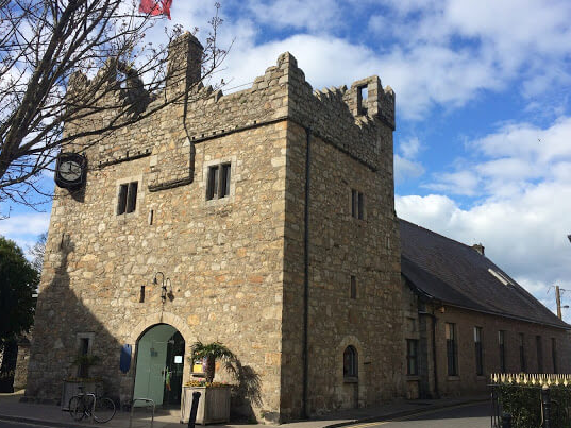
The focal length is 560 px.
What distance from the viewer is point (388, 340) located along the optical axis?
18.2 m

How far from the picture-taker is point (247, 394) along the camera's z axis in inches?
537

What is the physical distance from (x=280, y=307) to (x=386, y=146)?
28.9ft

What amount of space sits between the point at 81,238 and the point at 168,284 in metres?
4.57

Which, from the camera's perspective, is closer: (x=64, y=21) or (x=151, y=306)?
(x=64, y=21)

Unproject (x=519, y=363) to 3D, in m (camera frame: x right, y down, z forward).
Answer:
(11.33, 7.26, 26.95)

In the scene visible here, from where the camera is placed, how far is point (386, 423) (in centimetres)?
1415

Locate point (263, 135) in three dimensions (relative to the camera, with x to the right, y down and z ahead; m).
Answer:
(-0.62, -2.18, 15.33)

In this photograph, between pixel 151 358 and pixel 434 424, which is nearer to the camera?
pixel 434 424

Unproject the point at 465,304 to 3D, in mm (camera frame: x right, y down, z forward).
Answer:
(7298, 3668, 22571)

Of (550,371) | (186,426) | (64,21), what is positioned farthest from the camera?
(550,371)

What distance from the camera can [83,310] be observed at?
17.8m

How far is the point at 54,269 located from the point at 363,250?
10.4 metres

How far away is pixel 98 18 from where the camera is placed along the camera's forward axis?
22.8 feet

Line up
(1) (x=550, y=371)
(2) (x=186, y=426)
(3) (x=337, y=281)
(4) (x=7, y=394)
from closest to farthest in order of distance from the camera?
(2) (x=186, y=426)
(3) (x=337, y=281)
(4) (x=7, y=394)
(1) (x=550, y=371)

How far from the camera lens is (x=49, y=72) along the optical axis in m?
6.83

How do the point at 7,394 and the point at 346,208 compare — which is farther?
the point at 7,394

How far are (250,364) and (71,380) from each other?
5.54m

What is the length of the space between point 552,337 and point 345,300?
69.0ft

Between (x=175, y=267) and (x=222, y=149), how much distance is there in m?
3.64

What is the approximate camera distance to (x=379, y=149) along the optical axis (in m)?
19.5

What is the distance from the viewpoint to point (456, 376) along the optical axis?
21.8 metres

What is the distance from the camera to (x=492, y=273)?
110 ft
